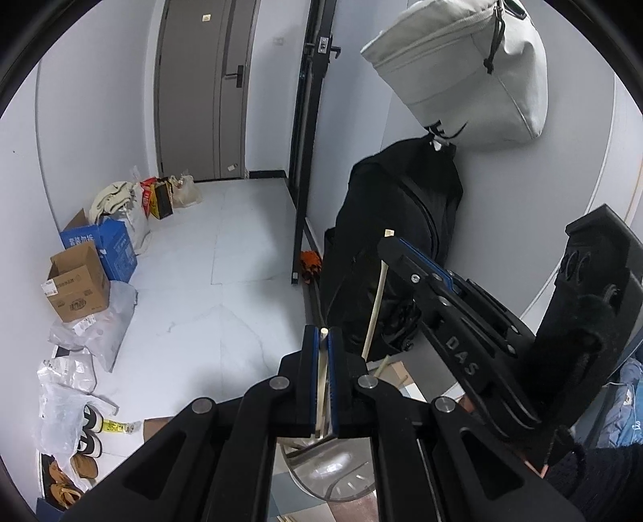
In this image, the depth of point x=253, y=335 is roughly 91.2 cm.
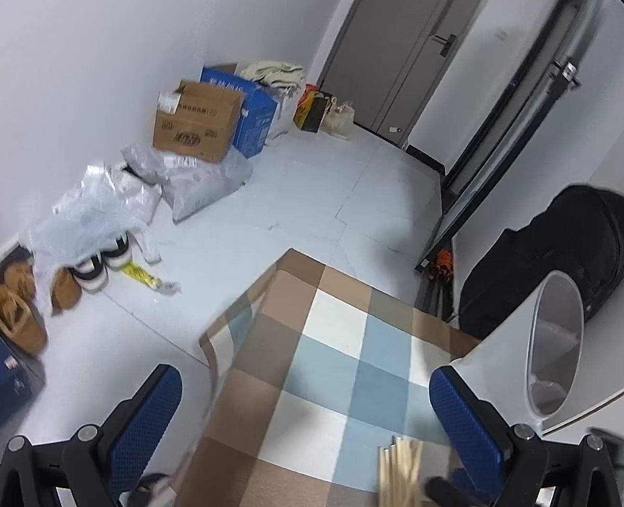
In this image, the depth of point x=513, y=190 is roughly 96.1 cm.
